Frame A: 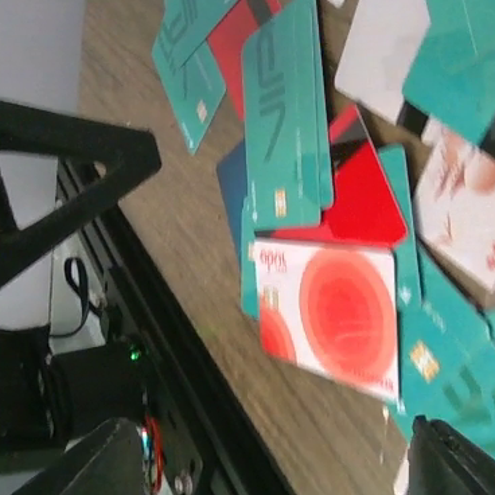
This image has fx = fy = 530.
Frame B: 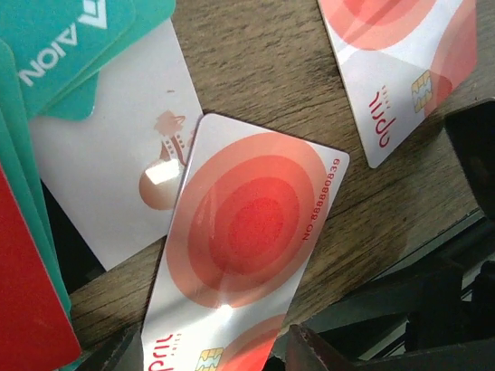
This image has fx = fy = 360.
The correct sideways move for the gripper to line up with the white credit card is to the right.
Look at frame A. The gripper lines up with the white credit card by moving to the right.
